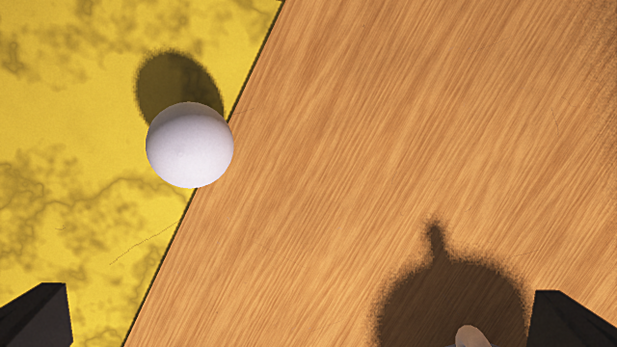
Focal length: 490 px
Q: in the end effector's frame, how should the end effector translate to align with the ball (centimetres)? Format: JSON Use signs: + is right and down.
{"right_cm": -4.7, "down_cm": -1.6}

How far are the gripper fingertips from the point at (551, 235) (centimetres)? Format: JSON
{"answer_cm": 19.5}

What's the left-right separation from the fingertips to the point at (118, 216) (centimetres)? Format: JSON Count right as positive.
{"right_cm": -9.5}

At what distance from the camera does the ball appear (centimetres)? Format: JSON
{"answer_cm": 20.3}

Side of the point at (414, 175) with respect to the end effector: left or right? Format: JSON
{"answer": "right"}

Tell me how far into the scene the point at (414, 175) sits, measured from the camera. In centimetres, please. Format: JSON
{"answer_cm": 24.8}

